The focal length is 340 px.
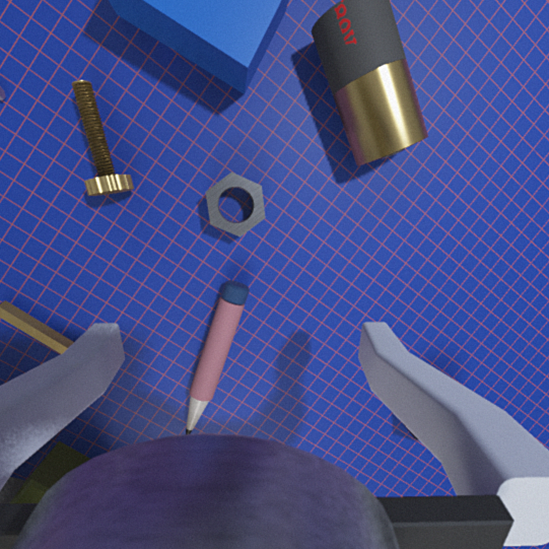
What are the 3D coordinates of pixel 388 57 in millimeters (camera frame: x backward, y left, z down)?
(-135, -45, -86)

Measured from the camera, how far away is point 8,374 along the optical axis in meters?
0.176

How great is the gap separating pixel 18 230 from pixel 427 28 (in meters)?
0.218

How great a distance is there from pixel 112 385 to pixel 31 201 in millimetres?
99

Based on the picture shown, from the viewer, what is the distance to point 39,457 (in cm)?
18.7

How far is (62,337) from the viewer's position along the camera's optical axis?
171mm

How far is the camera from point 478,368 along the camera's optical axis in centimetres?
21.0

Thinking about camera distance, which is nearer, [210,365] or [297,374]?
[210,365]

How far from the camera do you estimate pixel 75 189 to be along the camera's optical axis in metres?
0.162

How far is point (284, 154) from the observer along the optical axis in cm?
17.0

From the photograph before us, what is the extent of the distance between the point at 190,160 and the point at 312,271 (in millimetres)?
83

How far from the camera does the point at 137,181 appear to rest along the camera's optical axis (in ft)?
0.538

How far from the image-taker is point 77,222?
0.540 feet

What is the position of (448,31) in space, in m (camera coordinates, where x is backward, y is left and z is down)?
(-0.167, -0.085, -0.119)

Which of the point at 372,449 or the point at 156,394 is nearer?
the point at 156,394

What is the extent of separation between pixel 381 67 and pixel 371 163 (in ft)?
0.158
